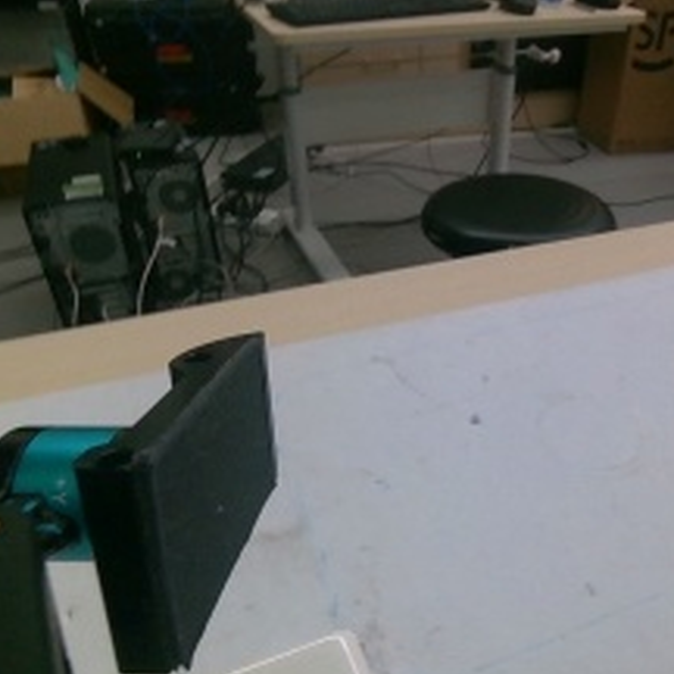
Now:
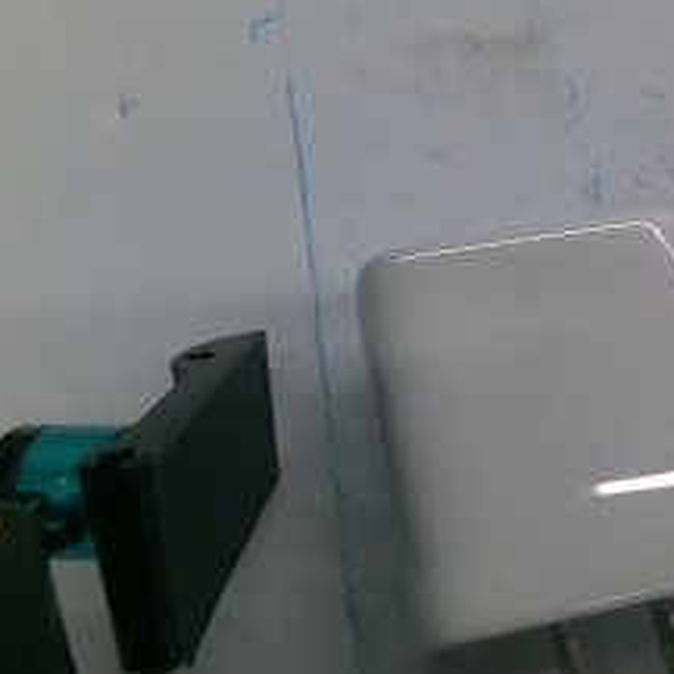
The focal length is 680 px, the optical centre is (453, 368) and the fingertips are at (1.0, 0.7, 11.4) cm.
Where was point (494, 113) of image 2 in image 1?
[280, 577]
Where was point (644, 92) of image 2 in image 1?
[361, 548]
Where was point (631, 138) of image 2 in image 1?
[354, 576]
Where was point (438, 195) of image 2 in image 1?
[249, 632]
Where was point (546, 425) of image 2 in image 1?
out of view
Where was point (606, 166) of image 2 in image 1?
[340, 595]
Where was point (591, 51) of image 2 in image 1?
[332, 529]
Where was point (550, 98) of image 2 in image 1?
[310, 561]
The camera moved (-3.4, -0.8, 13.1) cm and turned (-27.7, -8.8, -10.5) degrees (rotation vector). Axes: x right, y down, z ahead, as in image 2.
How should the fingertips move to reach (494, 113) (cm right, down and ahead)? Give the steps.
Match in image 1: (280, 577)
Lens distortion: small
Without the rotation = (280, 577) rotated by (27.7, 8.8, 10.5) degrees = (388, 217)
Parallax in x = 388 - 494 = -106 px
Pixels from centre = 388 - 453 = -65 px
Depth = (focal length * move right - pixels from centre * move ahead) / parallax = (680 * (-3.4) - (-65) * 13.1) / (-106) = (-2312 - (-851.5)) / (-106) = -1460.5 / (-106) = 13.8 cm
Right of the camera = (x - centre x) * depth / focal length = (494 - 453) * 13.8 / 680 = 0.8 cm
Down from the camera = (y - centre y) * depth / focal length = (113 - 368) * 13.8 / 680 = -5.2 cm
From the fingertips = (right, down, depth) - fingertips = (0.8, -5.2, 13.8) - (1.0, 0.7, 11.4) = (-0.2, -5.9, 2.4) cm
Would the fingertips close on that exact spot? no
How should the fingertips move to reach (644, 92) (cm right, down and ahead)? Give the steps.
Match in image 1: (361, 548)
Lens distortion: small
Without the rotation = (361, 548) rotated by (27.7, 8.8, 10.5) degrees = (467, 204)
Parallax in x = 467 - 644 = -177 px
Pixels from centre = 467 - 453 = 14 px
Depth = (focal length * move right - pixels from centre * move ahead) / parallax = (680 * (-3.4) - 14 * 13.1) / (-177) = (-2312 - 183.4) / (-177) = -2495.4 / (-177) = 14.1 cm
Right of the camera = (x - centre x) * depth / focal length = (644 - 453) * 14.1 / 680 = 4.0 cm
Down from the camera = (y - centre y) * depth / focal length = (92 - 368) * 14.1 / 680 = -5.7 cm
From the fingertips = (right, down, depth) - fingertips = (4.0, -5.7, 14.1) - (1.0, 0.7, 11.4) = (3.0, -6.4, 2.7) cm
Would the fingertips close on that exact spot? no
